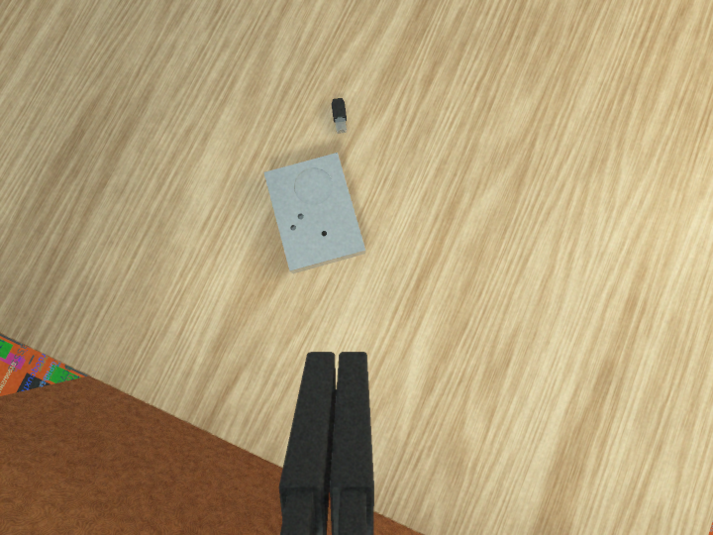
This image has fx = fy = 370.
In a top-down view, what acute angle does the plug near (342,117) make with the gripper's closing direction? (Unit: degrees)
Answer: Around 83 deg
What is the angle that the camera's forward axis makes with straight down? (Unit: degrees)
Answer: Around 7 deg
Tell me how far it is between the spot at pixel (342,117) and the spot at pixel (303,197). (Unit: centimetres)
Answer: Around 10.5 cm
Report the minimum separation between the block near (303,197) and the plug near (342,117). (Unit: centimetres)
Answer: Around 3.1 cm
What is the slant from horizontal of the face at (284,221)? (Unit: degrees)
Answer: Around 0 deg
